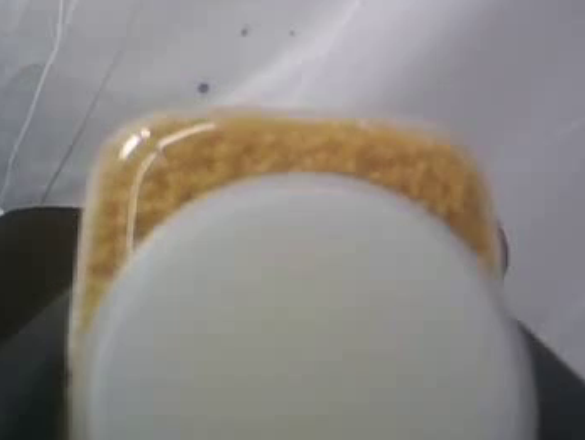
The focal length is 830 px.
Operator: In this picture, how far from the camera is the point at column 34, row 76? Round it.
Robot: Around 76 cm.
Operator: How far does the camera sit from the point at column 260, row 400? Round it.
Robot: 8 cm or so.
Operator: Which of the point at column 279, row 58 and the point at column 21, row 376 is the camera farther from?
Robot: The point at column 279, row 58.
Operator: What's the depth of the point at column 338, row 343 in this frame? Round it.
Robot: The camera is 8 cm from the point at column 338, row 343.
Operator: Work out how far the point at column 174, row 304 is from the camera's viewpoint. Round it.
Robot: The point at column 174, row 304 sits about 8 cm away.
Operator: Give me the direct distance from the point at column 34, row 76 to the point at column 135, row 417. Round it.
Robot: Around 73 cm, point to point.
